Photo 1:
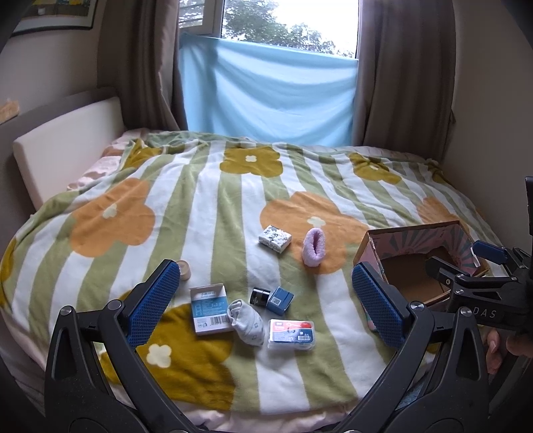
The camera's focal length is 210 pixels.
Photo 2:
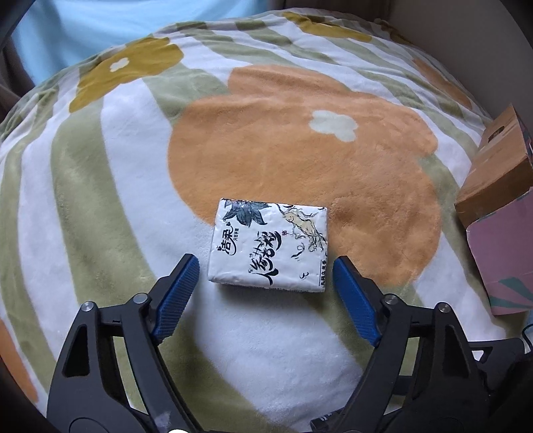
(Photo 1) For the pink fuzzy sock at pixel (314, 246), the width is 4.7 cm.
